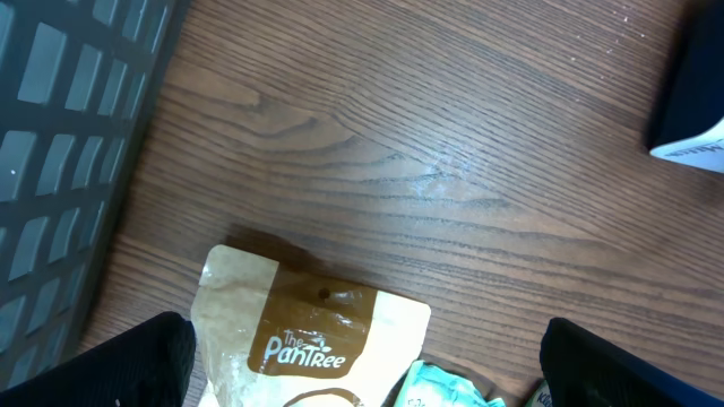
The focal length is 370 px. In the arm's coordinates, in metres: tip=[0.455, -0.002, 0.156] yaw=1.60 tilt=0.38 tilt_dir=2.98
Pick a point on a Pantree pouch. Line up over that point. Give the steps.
Pantree pouch: pixel (310, 338)
Spot straight below the gripper: (344, 234)
Gap right in the picture ≈ -0.021 m
Gap up in the picture ≈ -0.060 m
Picture right, in the arm's axes = (cos(yaw), sin(yaw)) = (cos(1.60), sin(1.60)) = (-0.029, 1.000)
Picture up, in the arm's axes = (-sin(yaw), cos(yaw)) = (-1.000, -0.029)
Move = gap right × picture right + gap up × picture up = -0.021 × (-0.029, 1.000) + (-0.060) × (-1.000, -0.029) = (0.061, -0.019) m
Target = tip + move = (0.455, -0.002) + (0.061, -0.019) = (0.516, -0.021) m
Distance to move = √(0.061² + (-0.019)²) = 0.064 m
Already lined up (within 0.02 m)? 0.064 ≥ 0.02, so no
